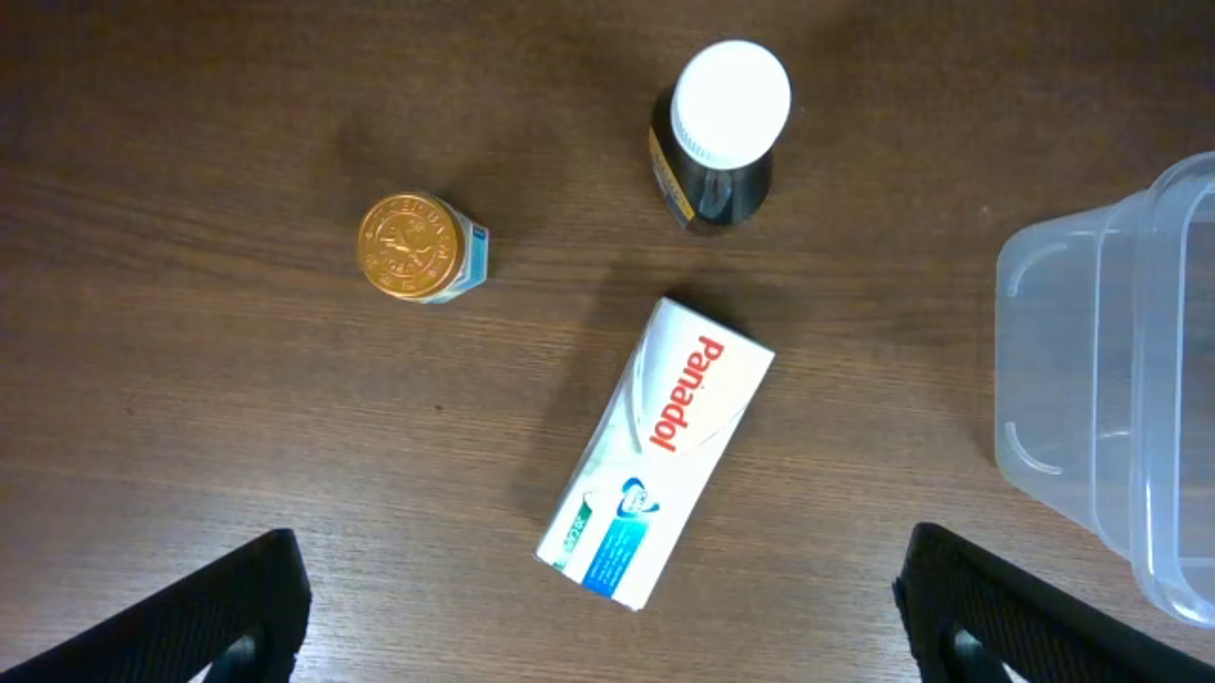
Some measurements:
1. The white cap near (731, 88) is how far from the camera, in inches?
6.3 inches
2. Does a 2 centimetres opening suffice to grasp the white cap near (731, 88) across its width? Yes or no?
no
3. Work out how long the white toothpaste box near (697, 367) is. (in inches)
4.7 inches
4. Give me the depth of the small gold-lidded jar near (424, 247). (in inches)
8.9 inches
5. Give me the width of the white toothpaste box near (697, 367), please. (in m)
0.047 metres
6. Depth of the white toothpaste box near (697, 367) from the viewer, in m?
0.245 metres
